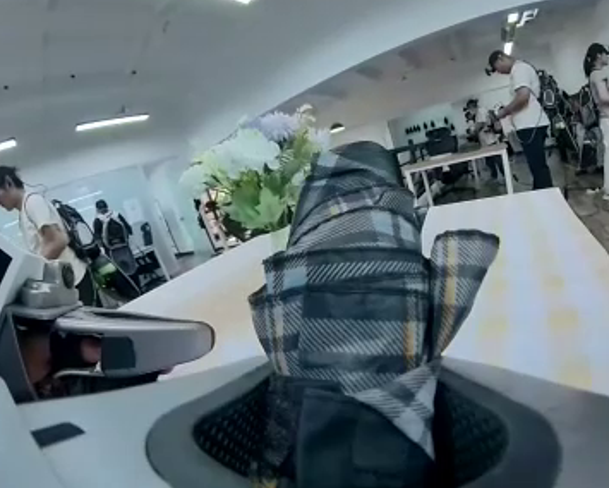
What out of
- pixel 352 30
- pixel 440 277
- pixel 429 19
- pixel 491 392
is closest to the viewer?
pixel 491 392

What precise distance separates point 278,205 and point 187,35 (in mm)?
4690

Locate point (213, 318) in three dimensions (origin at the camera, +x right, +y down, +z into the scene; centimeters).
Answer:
(-18.9, 15.3, 52.7)

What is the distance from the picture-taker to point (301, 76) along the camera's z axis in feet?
11.254

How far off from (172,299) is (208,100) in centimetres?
500.4

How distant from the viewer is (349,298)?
82 millimetres

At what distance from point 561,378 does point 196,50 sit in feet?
17.505

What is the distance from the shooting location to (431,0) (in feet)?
6.703

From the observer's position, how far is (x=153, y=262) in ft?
16.094

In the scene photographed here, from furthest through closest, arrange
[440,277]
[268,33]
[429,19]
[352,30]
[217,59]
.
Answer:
[217,59] → [268,33] → [352,30] → [429,19] → [440,277]

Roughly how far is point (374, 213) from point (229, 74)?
5039 millimetres

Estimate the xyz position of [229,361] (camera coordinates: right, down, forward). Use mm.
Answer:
(-111, 168, 361)

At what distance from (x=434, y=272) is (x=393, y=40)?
143.46 inches

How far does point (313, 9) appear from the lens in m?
2.776

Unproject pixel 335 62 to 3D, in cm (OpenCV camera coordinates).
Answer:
(35.5, -248.2, 307.1)

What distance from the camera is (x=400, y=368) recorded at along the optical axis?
0.258ft

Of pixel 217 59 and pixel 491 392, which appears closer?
pixel 491 392

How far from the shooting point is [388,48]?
261.5 centimetres

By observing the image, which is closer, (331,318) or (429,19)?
(331,318)

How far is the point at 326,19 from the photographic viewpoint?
2.790m

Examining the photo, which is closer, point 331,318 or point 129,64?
point 331,318

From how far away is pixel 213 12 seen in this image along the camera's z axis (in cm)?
298.6

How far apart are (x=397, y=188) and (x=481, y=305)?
0.840 feet
